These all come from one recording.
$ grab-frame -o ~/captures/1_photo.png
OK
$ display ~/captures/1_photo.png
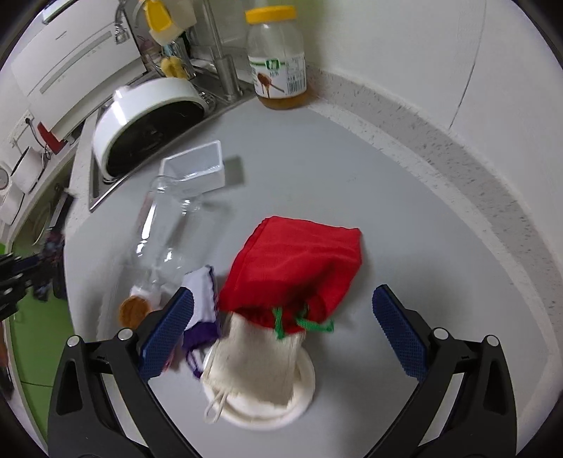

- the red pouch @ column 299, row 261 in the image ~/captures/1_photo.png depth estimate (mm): 131
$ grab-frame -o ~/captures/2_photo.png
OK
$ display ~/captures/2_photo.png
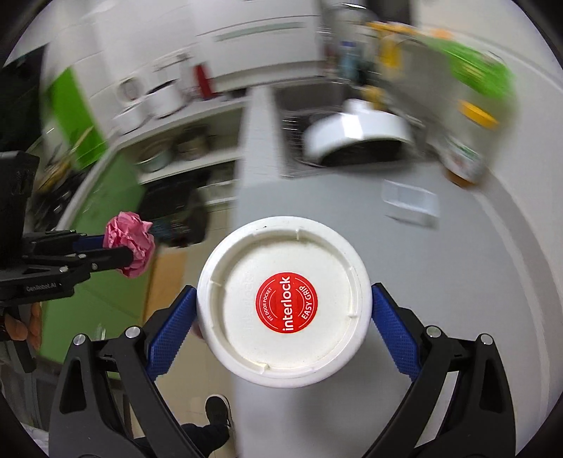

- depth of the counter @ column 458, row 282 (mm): 235
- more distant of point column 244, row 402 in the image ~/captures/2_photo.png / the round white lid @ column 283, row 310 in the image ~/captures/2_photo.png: point column 244, row 402 in the image ~/captures/2_photo.png
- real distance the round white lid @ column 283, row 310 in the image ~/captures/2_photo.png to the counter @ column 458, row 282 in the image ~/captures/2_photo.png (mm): 293
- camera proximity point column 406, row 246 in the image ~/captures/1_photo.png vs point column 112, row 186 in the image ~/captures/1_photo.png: point column 406, row 246 in the image ~/captures/1_photo.png
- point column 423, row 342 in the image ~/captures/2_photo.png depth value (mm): 63
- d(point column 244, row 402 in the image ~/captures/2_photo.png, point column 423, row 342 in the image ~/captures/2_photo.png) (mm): 229
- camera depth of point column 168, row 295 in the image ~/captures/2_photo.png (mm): 1198
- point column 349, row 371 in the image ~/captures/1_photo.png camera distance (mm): 147
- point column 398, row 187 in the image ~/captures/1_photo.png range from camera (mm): 227
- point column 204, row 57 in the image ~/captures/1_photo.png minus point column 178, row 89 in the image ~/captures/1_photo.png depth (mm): 306
